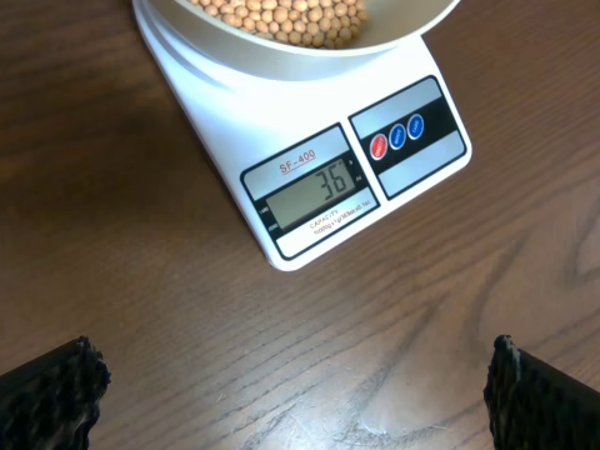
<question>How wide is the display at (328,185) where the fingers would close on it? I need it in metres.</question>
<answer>The display at (328,185) is approximately 0.018 metres in width.</answer>
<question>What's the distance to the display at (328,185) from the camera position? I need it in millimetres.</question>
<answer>The range from the camera to the display at (328,185) is 231 millimetres.</answer>
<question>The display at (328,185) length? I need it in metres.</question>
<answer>Based on the photo, the length of the display at (328,185) is estimated at 0.050 metres.</answer>
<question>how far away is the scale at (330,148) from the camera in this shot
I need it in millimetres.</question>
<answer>Measured from the camera, the scale at (330,148) is 232 millimetres away.</answer>
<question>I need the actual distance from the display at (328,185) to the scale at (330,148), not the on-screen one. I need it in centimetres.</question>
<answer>The estimated distance from the scale at (330,148) to the display at (328,185) is 2.2 centimetres.</answer>
